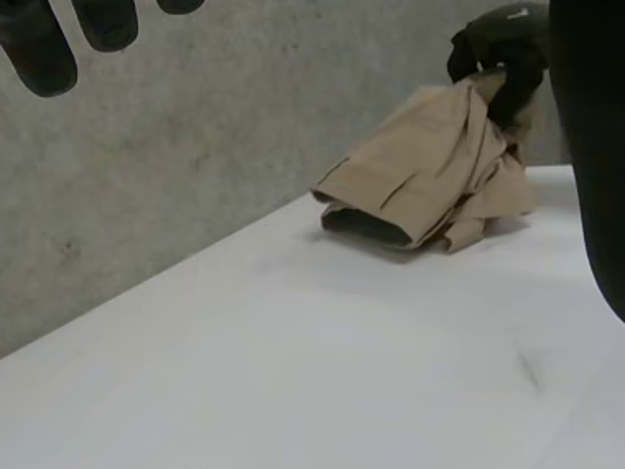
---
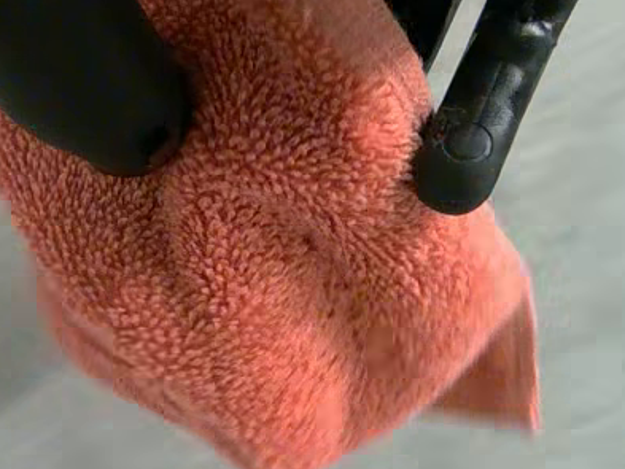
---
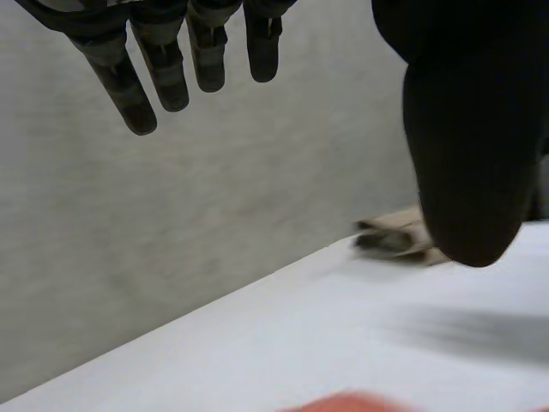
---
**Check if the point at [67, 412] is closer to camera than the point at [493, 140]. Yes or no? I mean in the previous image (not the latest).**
No.

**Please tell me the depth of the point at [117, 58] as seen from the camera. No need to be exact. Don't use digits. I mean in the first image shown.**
Twenty-nine inches.

